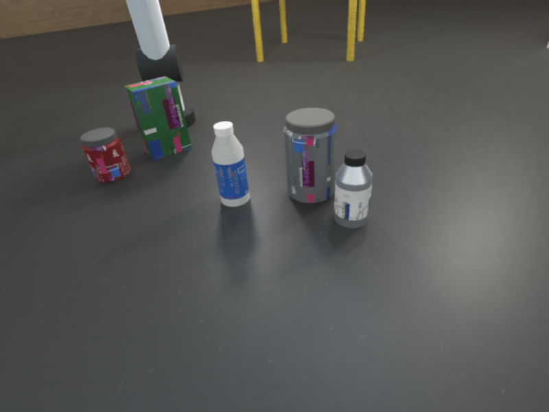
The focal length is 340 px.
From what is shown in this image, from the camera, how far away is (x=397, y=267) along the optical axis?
0.46 metres

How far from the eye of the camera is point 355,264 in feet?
1.55

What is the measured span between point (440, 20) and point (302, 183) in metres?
1.92

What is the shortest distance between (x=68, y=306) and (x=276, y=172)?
416 mm

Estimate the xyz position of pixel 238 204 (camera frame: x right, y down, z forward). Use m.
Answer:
(-0.063, -0.003, 0.607)

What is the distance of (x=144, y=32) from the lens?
2.575ft

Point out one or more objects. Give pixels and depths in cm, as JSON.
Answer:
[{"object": "bottle", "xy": [353, 190], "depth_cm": 49.7}, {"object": "box", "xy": [159, 117], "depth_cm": 74.2}, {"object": "jar", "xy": [105, 154], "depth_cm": 67.4}]

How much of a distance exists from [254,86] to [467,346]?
1033 mm

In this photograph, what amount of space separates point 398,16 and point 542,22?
78.0 centimetres

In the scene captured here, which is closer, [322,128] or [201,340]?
[201,340]

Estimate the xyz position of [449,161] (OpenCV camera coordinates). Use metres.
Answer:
(0.343, -0.087, 0.677)

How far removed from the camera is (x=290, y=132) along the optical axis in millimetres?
537

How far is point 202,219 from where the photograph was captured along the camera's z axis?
58.5cm

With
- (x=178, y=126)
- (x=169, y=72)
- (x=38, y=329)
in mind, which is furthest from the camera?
(x=169, y=72)

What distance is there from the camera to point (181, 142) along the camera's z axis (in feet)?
2.62

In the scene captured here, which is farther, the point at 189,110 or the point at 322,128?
the point at 189,110

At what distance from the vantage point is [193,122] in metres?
0.94

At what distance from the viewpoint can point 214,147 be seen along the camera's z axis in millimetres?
558
